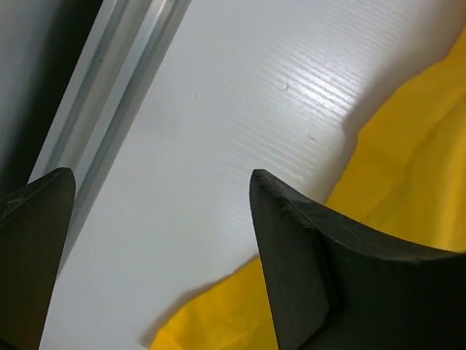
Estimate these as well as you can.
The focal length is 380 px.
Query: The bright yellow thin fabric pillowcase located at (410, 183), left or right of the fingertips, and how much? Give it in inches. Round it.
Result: right 6 in
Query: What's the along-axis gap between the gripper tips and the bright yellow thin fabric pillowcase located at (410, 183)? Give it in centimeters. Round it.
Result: approx. 5 cm
